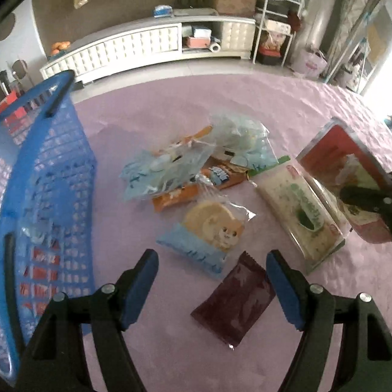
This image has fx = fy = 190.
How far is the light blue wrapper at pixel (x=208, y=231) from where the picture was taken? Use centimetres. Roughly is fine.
15 cm.

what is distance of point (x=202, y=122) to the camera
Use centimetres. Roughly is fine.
23 cm.

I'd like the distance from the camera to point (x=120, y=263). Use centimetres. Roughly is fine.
16 cm.

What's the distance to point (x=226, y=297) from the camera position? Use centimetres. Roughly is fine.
14 cm.

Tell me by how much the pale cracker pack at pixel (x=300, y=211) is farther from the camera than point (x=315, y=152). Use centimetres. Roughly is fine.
4 cm.

